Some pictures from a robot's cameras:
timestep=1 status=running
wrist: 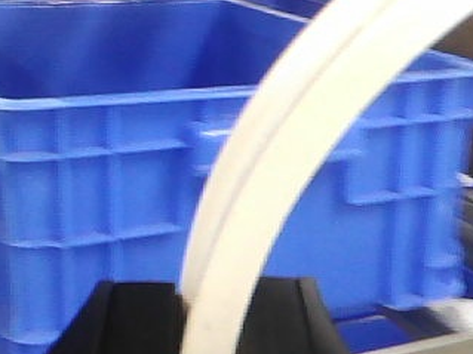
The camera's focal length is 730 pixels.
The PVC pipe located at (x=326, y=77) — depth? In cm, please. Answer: Approximately 10.0 centimetres
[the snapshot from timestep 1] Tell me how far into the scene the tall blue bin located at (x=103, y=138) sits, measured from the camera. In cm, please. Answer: Approximately 41.2 centimetres
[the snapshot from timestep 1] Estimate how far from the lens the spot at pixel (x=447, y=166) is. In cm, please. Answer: Approximately 53.0 centimetres
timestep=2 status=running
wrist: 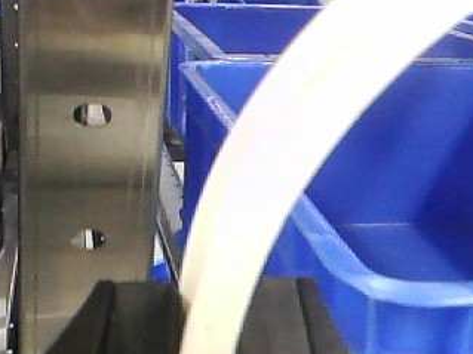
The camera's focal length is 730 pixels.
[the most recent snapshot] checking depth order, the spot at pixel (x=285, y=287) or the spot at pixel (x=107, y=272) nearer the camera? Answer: The spot at pixel (x=285, y=287)
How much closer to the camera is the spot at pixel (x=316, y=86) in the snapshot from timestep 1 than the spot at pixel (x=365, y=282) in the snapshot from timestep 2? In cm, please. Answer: 15.7 centimetres
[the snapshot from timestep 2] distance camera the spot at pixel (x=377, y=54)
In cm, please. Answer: Approximately 9.1 centimetres
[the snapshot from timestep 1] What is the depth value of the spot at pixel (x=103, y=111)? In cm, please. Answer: Approximately 39.2 centimetres
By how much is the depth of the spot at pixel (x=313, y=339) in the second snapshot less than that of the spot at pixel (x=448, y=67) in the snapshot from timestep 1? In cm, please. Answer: 46.0 centimetres
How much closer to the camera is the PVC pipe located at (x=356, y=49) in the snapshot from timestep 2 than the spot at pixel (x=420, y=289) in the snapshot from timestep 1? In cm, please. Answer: 48.9 centimetres
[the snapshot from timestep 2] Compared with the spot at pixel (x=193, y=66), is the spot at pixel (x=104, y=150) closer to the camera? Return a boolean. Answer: True
